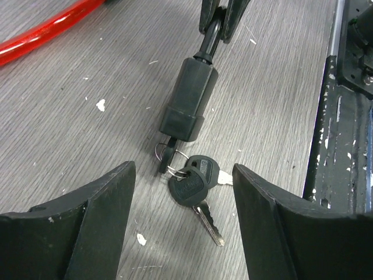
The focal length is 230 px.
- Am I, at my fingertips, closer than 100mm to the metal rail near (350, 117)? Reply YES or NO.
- NO.
